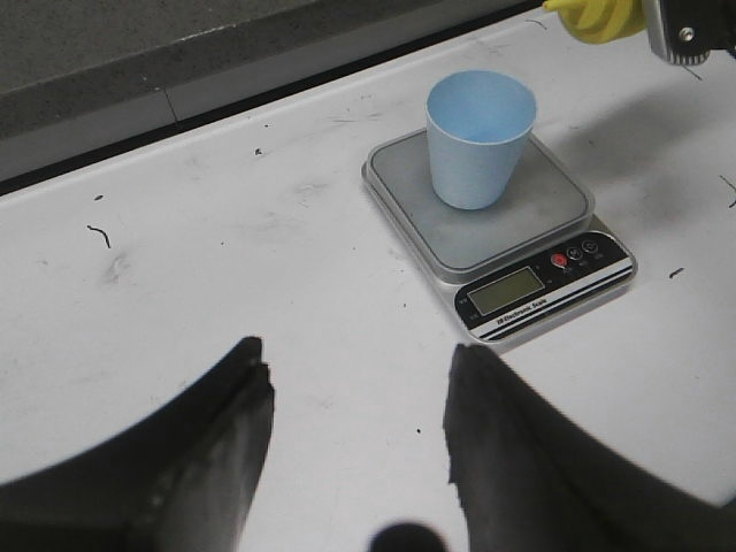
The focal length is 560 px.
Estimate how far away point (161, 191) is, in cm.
51.0
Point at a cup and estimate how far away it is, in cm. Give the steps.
Pixel: (481, 112)
Edge pixels: (481, 70), (481, 207)
Apparent span = 207 - 70 = 137 px
Real span ≈ 9.9 cm
Distance = focal length · real span / apparent span = 560 · 9.9 / 137 = 40.5 cm
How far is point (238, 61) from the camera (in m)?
0.52
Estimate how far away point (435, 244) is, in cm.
42.2
